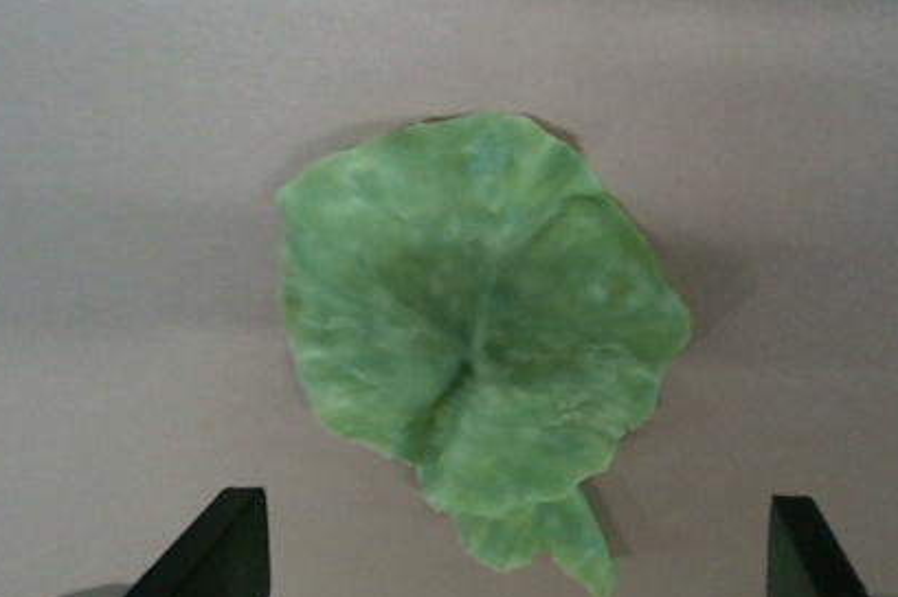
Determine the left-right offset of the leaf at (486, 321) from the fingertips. 13mm to the left
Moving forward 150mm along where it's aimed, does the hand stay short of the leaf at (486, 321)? No
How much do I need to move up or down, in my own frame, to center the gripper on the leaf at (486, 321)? 28mm up
